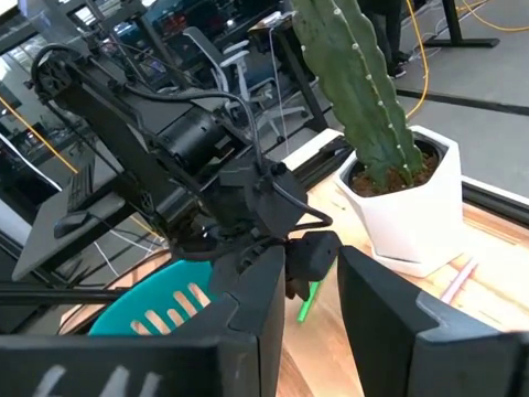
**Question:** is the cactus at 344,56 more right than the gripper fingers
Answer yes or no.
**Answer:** Yes

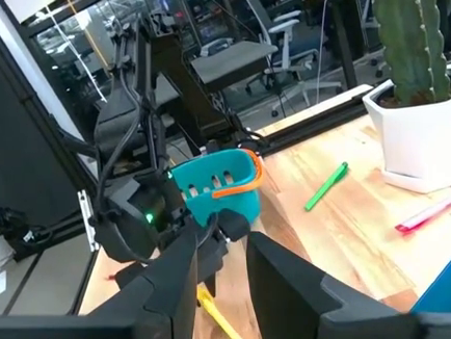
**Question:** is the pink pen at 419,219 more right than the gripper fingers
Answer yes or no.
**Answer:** Yes

